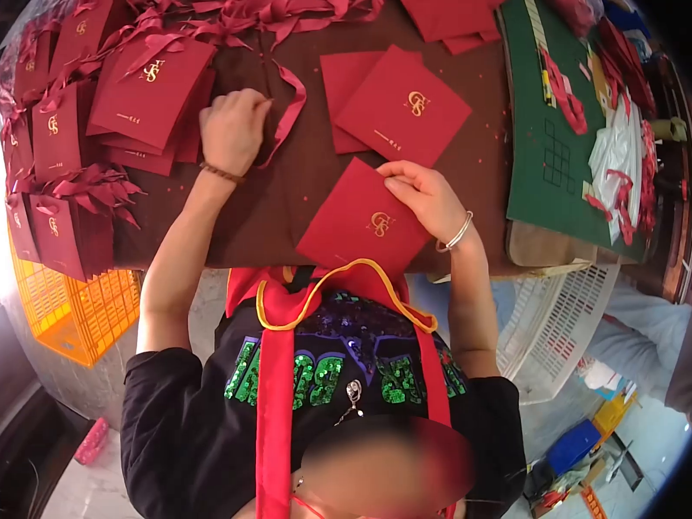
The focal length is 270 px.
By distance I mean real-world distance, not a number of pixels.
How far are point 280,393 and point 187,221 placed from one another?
0.702ft

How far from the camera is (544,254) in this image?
0.40 metres

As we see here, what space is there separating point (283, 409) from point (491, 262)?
1.342 feet

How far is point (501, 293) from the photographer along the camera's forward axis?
0.70 meters

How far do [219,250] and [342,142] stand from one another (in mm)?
234

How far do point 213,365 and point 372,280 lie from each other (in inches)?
7.03

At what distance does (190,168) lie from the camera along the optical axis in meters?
0.31

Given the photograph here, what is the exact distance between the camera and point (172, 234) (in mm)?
256

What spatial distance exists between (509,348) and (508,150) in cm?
67.2

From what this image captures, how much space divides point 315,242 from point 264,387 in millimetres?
205

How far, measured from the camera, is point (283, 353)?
0.18 metres

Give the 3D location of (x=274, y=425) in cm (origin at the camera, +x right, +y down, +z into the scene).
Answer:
(-4.4, 10.8, 14.3)

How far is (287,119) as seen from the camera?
304mm

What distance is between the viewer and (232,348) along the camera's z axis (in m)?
0.20

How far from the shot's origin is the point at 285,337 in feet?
0.64

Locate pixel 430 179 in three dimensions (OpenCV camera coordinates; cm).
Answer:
(9.0, -8.3, 26.1)

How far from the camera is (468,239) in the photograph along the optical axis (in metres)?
0.26

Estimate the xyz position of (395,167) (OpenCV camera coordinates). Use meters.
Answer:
(0.057, -0.103, 0.284)
